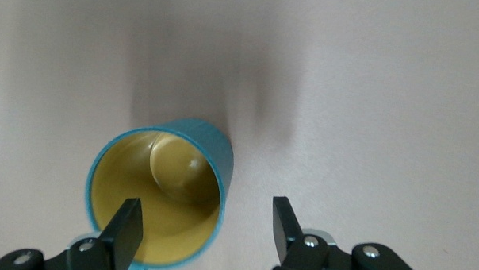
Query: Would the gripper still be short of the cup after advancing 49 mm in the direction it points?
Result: yes
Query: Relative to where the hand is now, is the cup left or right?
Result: left
